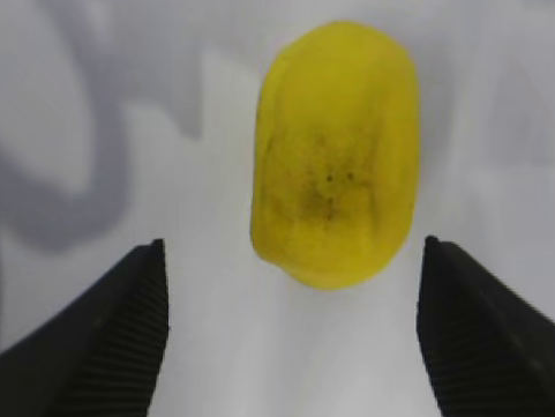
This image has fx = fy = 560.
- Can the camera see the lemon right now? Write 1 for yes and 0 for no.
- 1
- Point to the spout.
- No spout in view, so I can't say.
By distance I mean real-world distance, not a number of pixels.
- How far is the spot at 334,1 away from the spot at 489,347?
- That's roughly 11.9 cm.
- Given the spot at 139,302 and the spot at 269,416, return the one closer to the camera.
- That would be the spot at 139,302.
